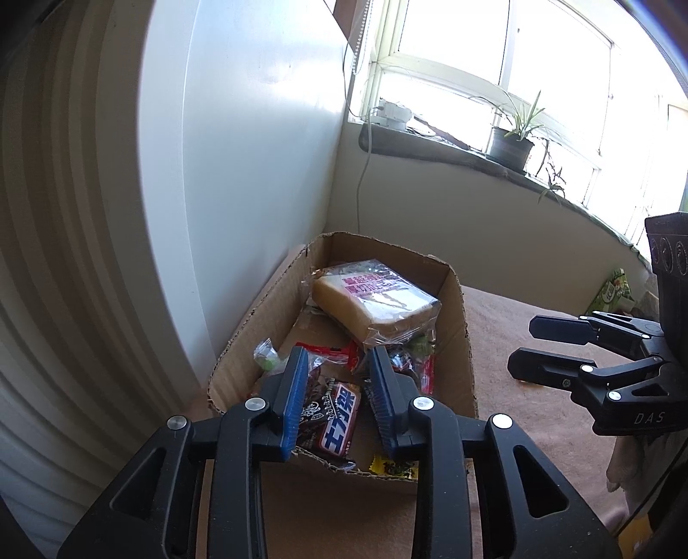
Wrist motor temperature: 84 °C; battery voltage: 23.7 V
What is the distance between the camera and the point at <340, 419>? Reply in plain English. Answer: Approximately 17.2 centimeters.
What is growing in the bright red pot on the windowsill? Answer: The pot is dark rather than bright red, and it holds a plant with long, thin green leaves.
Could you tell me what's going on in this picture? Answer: A two-fingered black gripper is reaching toward an open cardboard box of packaged snacks, with another gripper at the right and a bright window with a plant on its sill behind.
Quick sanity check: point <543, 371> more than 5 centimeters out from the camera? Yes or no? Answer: yes
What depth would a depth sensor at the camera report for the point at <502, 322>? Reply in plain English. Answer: The camera is 33.2 centimeters from the point at <502, 322>.
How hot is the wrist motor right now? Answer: The wrist motor is at 84 °C.
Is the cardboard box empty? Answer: No, it has snacks inside.
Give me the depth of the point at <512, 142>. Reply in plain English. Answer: It's about 57.3 centimeters away.
